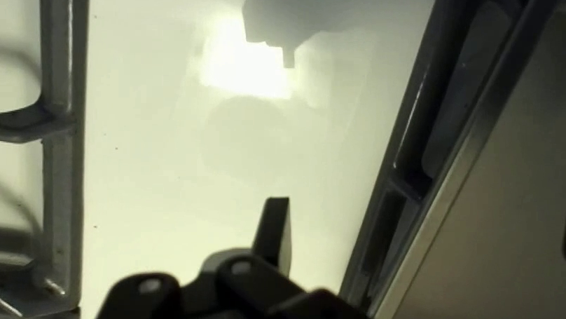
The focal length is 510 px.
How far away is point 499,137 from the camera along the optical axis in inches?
8.21

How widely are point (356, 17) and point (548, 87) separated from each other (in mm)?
85

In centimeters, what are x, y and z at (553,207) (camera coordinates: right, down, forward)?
(12.2, 2.2, 22.2)

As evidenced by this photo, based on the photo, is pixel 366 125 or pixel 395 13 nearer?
pixel 395 13

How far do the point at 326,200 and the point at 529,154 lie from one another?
102 mm

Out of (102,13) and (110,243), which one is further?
(110,243)

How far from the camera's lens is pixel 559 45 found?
0.188 m

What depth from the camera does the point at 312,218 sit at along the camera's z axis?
27.1 cm

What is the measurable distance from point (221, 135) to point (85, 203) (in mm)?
79

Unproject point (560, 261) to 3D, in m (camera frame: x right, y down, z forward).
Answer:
(0.132, 0.049, 0.234)

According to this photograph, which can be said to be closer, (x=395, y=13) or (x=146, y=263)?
(x=395, y=13)

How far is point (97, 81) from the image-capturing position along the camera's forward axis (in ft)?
0.780

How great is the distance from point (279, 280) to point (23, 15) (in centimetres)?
19.8

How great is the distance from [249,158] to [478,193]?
0.109 metres

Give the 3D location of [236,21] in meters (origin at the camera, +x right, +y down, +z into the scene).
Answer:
(-0.020, -0.060, 0.224)

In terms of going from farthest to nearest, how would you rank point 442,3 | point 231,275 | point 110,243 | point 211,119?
point 110,243
point 211,119
point 442,3
point 231,275

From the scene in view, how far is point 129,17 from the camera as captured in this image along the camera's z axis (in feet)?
0.736

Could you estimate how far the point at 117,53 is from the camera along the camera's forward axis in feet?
0.760

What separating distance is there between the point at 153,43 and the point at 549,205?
7.48 inches

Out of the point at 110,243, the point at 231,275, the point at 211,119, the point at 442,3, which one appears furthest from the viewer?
the point at 110,243

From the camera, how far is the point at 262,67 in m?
0.234

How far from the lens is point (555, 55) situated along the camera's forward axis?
190mm

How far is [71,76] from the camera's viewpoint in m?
0.231
